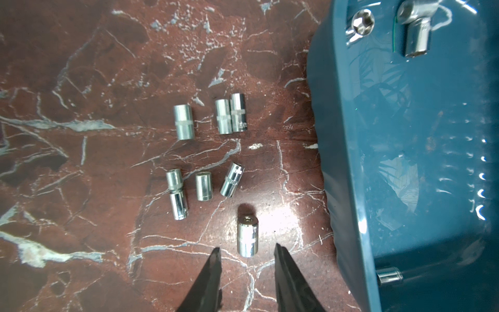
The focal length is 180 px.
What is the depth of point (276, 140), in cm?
14.4
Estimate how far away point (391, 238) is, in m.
0.158
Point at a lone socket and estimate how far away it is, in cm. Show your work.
Pixel: (247, 232)
Opposite edges: (237, 235), (258, 235)
Size in pixels = 258 - 237 = 21 px
True size ≈ 1.7 cm
Distance from the camera = focal length · true size / size in pixels = 180 · 1.7 / 21 = 14.6 cm
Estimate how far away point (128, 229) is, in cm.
14.7
